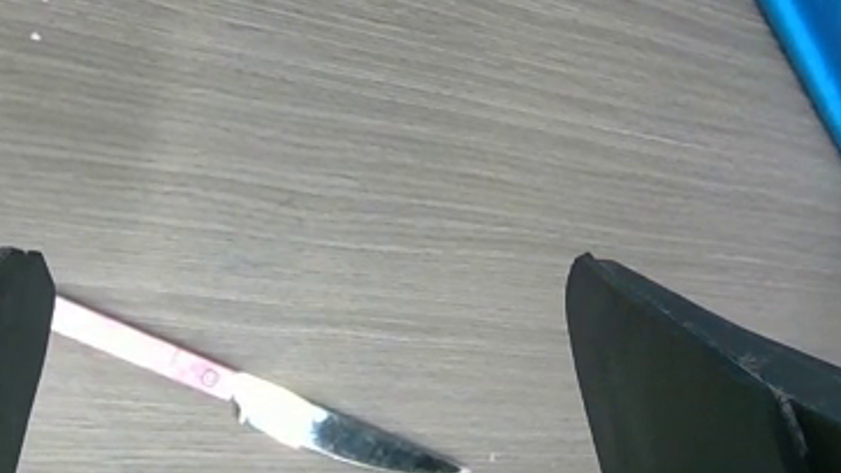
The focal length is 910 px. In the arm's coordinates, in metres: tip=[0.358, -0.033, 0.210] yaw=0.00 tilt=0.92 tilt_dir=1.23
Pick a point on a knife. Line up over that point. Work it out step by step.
Knife: pixel (269, 406)
Where the gripper would land: (92, 205)
Gap right in the image: about 0.070 m
Gap up in the image: about -0.082 m
Image right, in the arm's axes = (cos(yaw), sin(yaw)) = (cos(0.00), sin(0.00)) = (1.000, 0.000)
Image up, in the arm's axes = (-sin(yaw), cos(yaw)) = (0.000, 1.000)
Move = gap right * image right + gap up * image up = 0.070 * (1.000, 0.000) + (-0.082) * (0.000, 1.000) = (0.070, -0.082) m
Target = tip + move = (0.358, -0.033) + (0.070, -0.082) = (0.428, -0.115) m
Length of the move = sqrt(0.070^2 + (-0.082)^2) = 0.108 m
Lined up to begin with (within 0.02 m)? 0.108 >= 0.02, so no
